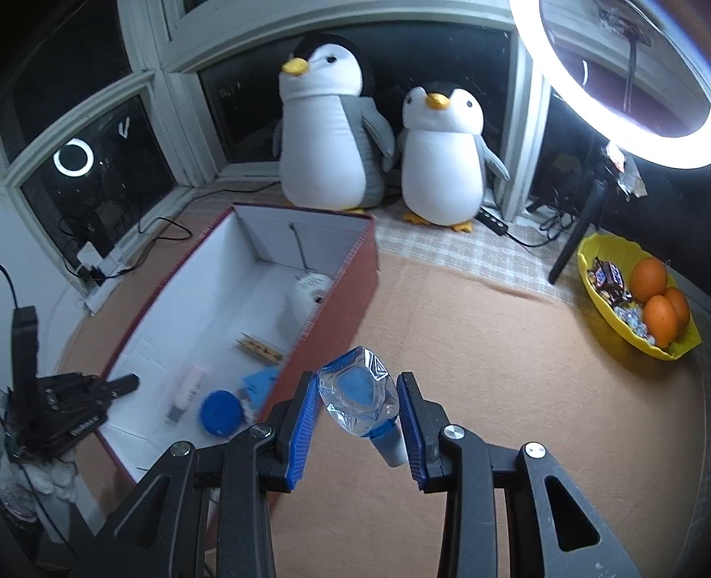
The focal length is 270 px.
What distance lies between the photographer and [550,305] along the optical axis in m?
0.290

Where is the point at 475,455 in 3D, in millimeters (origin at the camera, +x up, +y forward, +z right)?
(-42, 65, 34)

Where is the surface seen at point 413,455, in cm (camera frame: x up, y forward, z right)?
(-4.6, 7.7, 1.8)

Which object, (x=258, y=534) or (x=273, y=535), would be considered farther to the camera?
(x=273, y=535)

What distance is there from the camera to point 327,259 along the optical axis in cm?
33.1

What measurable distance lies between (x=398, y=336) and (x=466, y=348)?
7.6cm

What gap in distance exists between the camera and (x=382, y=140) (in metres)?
0.330

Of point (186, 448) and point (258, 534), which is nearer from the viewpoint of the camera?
point (258, 534)

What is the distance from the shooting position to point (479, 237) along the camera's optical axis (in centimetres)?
37.4

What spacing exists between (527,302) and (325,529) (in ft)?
1.102

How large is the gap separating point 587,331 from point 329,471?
34.5 centimetres

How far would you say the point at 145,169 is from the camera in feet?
1.524

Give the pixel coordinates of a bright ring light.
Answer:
(609,76)

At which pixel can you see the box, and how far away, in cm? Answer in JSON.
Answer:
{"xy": [351, 294], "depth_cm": 24.7}

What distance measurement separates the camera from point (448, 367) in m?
0.264

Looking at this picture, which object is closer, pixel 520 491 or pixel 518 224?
pixel 520 491

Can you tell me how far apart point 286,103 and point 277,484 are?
0.435 metres

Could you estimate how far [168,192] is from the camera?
558 mm

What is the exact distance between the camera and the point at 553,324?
27.5 cm
